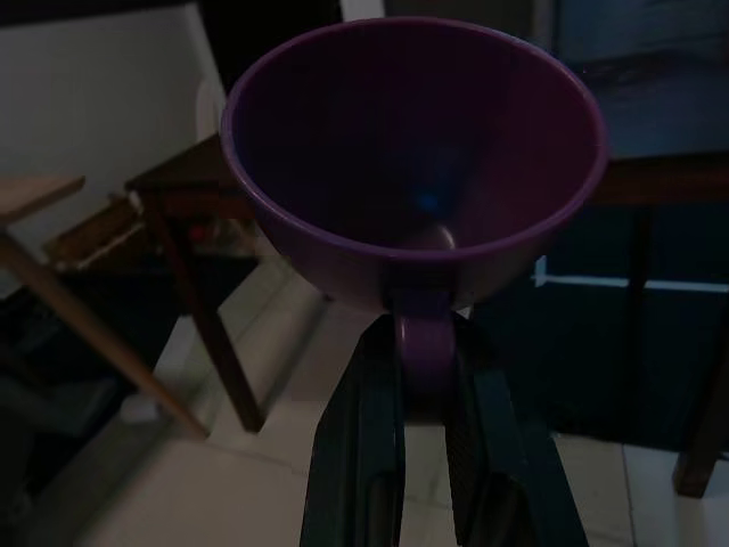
| camera proximity the cup near [415, 170] vs the spot at [595, 114] | The spot at [595, 114] |
| camera proximity the spot at [158, 190] vs the spot at [465, 286] | The spot at [465, 286] |
| camera proximity the spot at [406, 264] vs the spot at [496, 117] | The spot at [406, 264] |
| camera proximity the spot at [349, 54] vs the spot at [376, 410] | The spot at [376, 410] |
| est. distance the cup near [415, 170] to the spot at [496, 117] | 3.3 cm |
| line length the spot at [158, 190] to the spot at [595, 114] | 83.3 cm |
| Distance (the spot at [406, 264], the spot at [376, 410]) | 2.6 cm |
